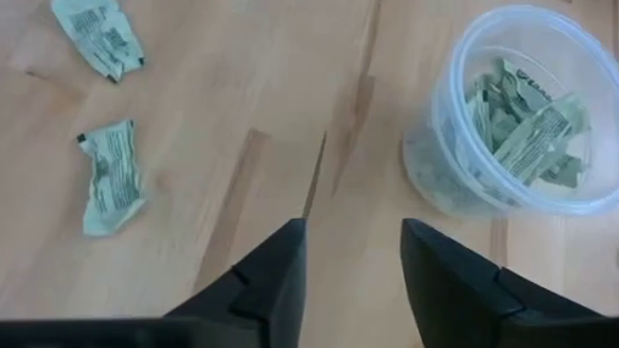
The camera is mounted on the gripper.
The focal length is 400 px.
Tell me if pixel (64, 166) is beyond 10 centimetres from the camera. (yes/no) yes
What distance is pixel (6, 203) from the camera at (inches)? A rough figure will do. roughly 8 inches
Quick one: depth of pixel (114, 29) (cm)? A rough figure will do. roughly 23 centimetres
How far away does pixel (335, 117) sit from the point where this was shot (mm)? roughly 246 millimetres
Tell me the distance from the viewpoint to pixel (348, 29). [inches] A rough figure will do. roughly 11 inches
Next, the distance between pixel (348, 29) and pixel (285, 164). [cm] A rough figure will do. roughly 11 centimetres
